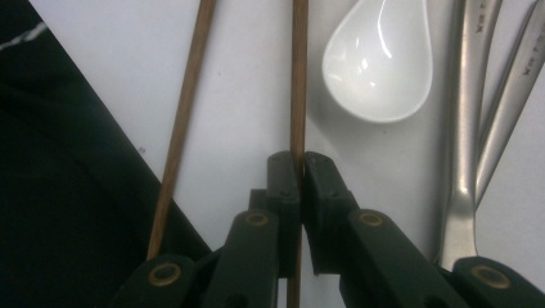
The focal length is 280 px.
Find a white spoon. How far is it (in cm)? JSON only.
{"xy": [377, 66], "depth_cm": 11.0}
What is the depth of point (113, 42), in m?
0.131
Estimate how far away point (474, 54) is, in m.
0.117
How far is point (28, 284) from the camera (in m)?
0.129
